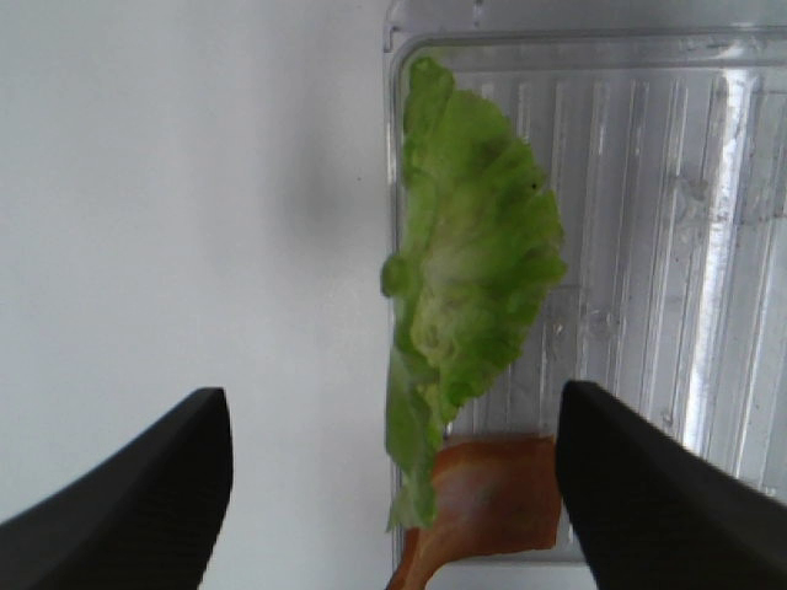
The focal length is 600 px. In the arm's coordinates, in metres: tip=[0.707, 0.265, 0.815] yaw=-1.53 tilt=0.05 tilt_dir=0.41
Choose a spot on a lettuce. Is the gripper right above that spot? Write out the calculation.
Lettuce: pixel (471, 273)
Spot straight below the gripper: (392, 287)
Offset right in the image ≈ 0.024 m
Offset up in the image ≈ 0.008 m
Image right, in the arm's axes = (cos(yaw), sin(yaw)) = (cos(-1.53), sin(-1.53)) = (0.041, -0.999)
Image up, in the arm's axes = (-sin(yaw), cos(yaw)) = (0.999, 0.041)
Move = offset right × image right + offset up × image up = 0.024 × (0.041, -0.999) + 0.008 × (0.999, 0.041) = (0.009, -0.024) m
New position = tip + move = (0.707, 0.265) + (0.009, -0.024) = (0.716, 0.241) m
Distance to move = √(0.009² + (-0.024)²) = 0.026 m
Lined up (within 0.02 m)? 0.026 ≥ 0.02, so no
